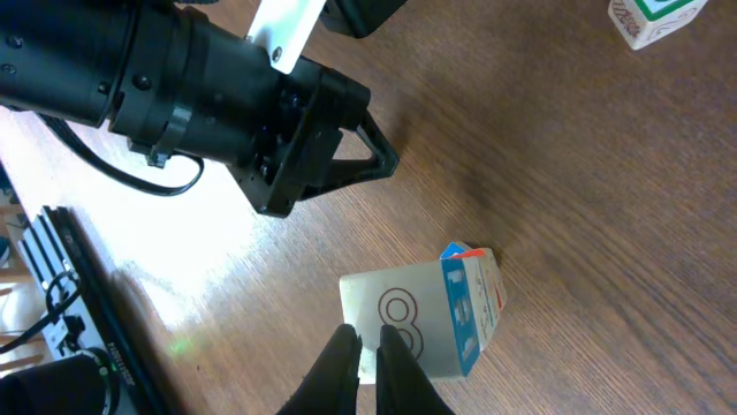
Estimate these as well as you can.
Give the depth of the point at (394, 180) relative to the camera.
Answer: I'd estimate 0.261 metres.
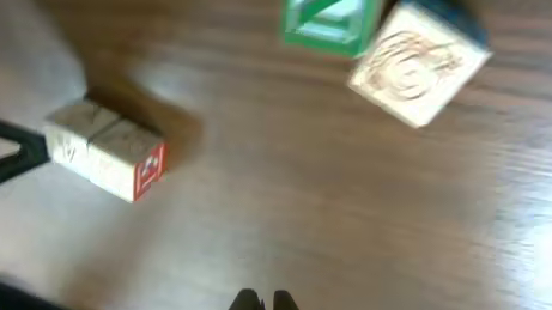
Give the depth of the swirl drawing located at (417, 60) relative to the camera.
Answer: I'd estimate 0.134 metres.
